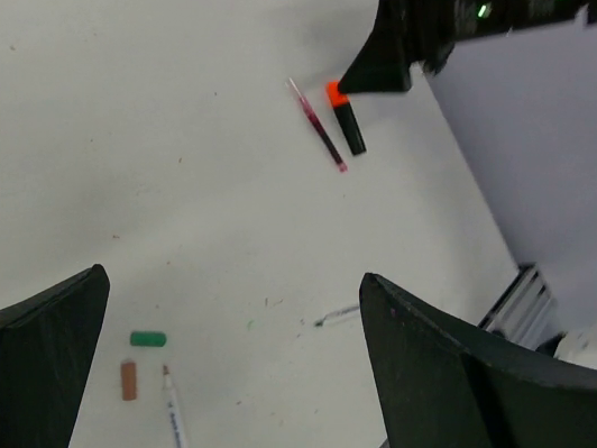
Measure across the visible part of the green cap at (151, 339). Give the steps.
Actual span ≈ 3.2 cm
Endpoints: (130, 339), (166, 339)
Span in the image = 166 - 130 = 36 px
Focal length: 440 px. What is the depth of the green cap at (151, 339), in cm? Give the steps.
Distance = focal length · actual span / span in the image = 440 · 3.2 / 36 = 39.1 cm
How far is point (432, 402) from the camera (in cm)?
9.0
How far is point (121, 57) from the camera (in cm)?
45.2
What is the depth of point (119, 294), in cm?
39.8
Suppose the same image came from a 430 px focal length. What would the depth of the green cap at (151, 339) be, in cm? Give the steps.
Distance = focal length · actual span / span in the image = 430 · 3.2 / 36 = 38.2 cm
